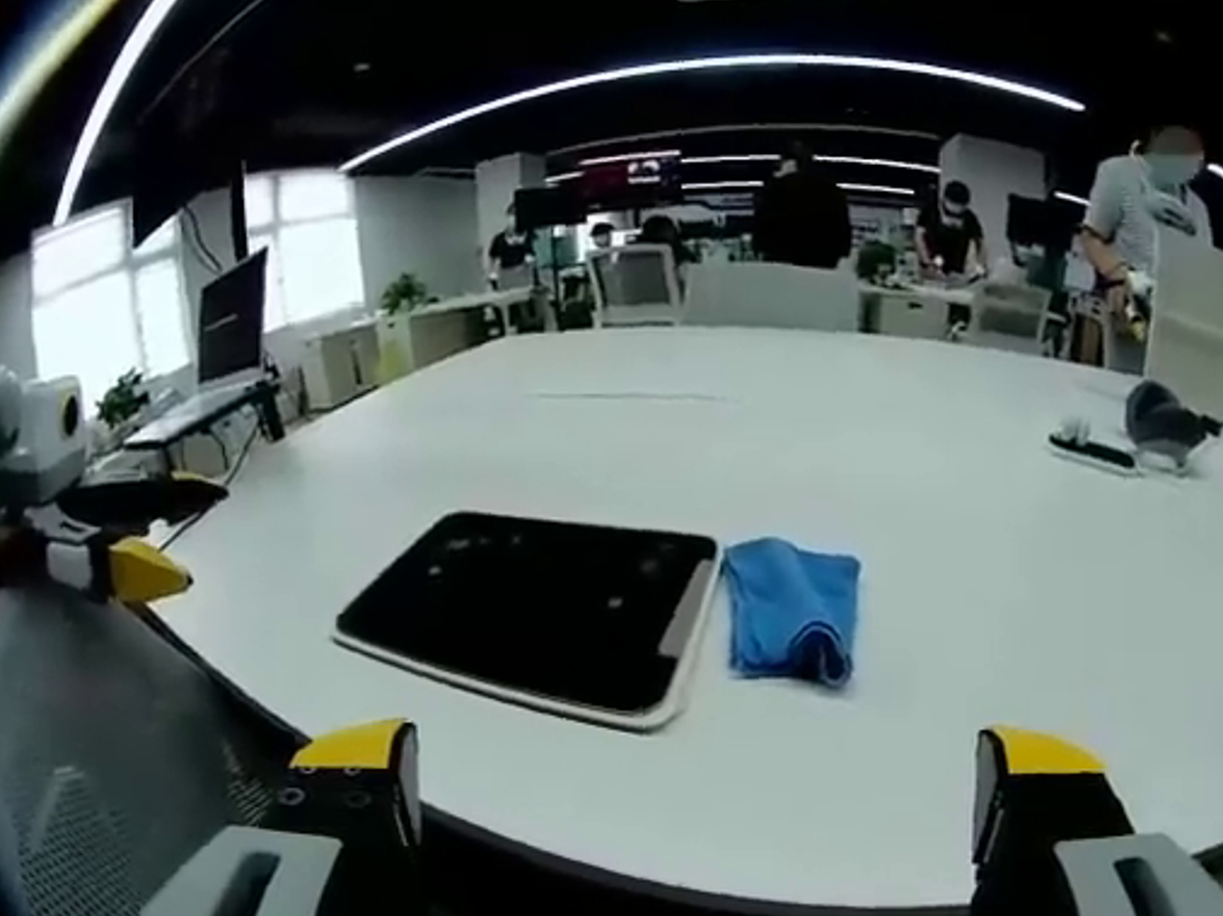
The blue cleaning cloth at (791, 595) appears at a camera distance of 25.0 cm.
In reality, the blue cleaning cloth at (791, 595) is 6.6 cm wide.
